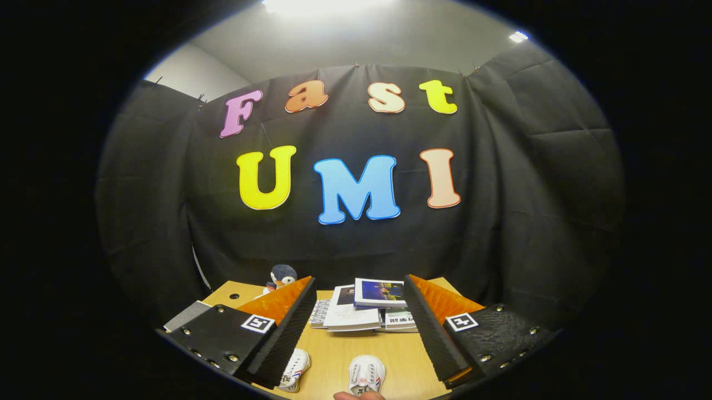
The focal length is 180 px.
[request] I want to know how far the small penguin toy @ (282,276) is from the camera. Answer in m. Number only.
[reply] 0.573
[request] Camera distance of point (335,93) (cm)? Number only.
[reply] 78.5
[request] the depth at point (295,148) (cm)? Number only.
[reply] 78.9
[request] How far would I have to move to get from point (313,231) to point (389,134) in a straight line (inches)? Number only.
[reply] 24.2
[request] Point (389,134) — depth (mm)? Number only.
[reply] 778
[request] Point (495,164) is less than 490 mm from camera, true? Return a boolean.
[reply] false
